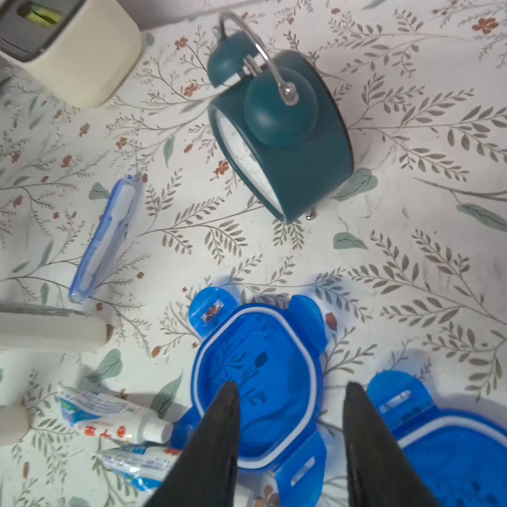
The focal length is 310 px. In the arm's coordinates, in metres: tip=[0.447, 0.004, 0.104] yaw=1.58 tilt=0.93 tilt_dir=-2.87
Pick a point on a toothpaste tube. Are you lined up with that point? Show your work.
Toothpaste tube: at (103, 416)
Spot straight below the gripper: (345, 390)
Offset right in the image ~ -0.164 m
Offset up in the image ~ -0.018 m
Image right, in the arm's axes = (cos(yaw), sin(yaw)) = (cos(1.58), sin(1.58)) = (-0.009, 1.000)
Image up, in the arm's axes = (-sin(yaw), cos(yaw)) = (-1.000, -0.009)
Move = offset right * image right + offset up * image up = -0.164 * (-0.009, 1.000) + (-0.018) * (-1.000, -0.009) = (0.019, -0.164) m
Target = tip + move = (0.447, 0.004) + (0.019, -0.164) = (0.466, -0.160) m
Length of the move = sqrt(0.019**2 + (-0.164)**2) = 0.165 m
Lined up (within 0.02 m)? 0.165 >= 0.02, so no
